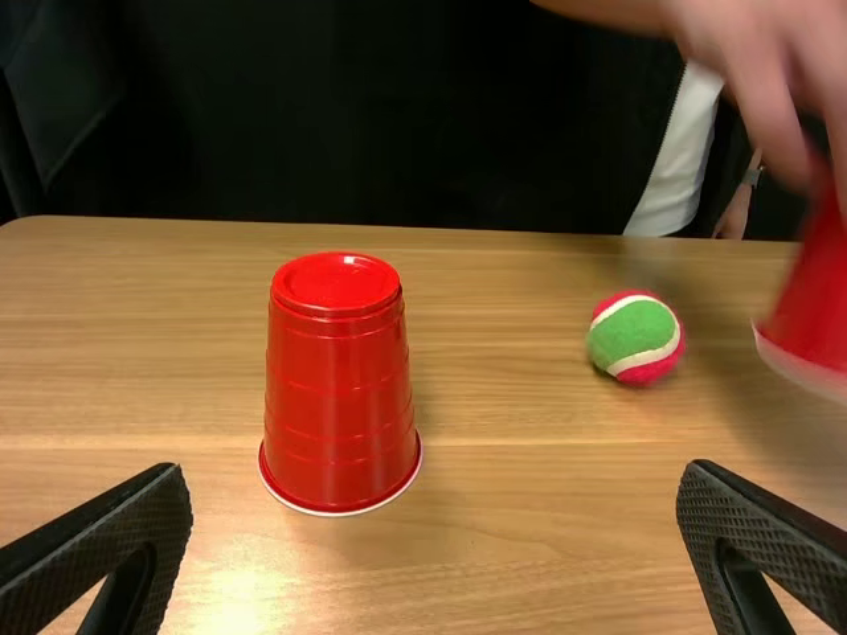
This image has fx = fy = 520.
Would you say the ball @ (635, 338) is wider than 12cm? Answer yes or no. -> no
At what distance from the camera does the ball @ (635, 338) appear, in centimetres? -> That's 35.0cm.
